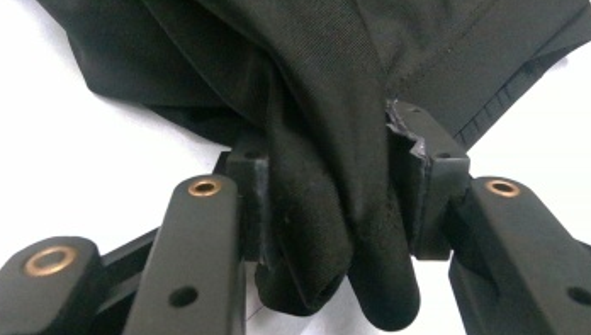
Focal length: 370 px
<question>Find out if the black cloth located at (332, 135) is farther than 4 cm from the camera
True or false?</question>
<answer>True.</answer>
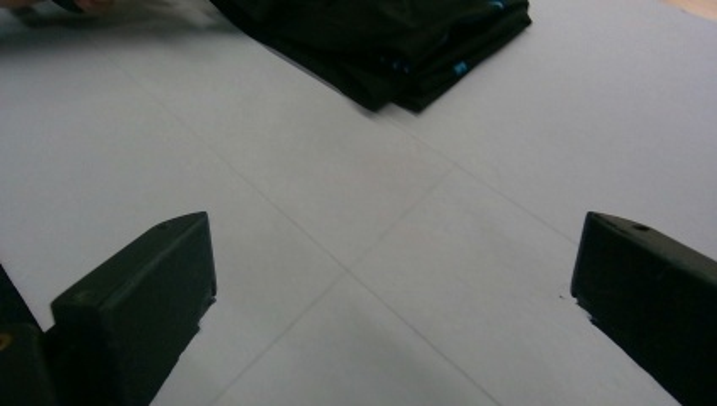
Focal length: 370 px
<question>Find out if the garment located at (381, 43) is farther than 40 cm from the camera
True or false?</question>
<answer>False.</answer>
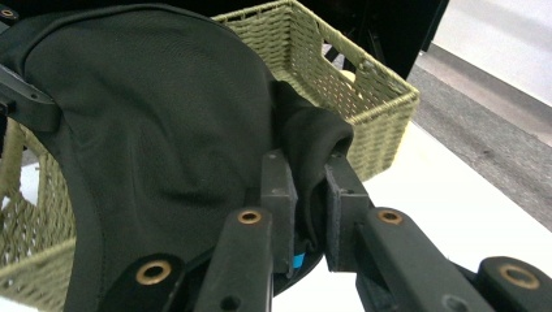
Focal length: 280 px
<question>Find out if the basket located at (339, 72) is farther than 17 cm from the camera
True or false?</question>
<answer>True.</answer>
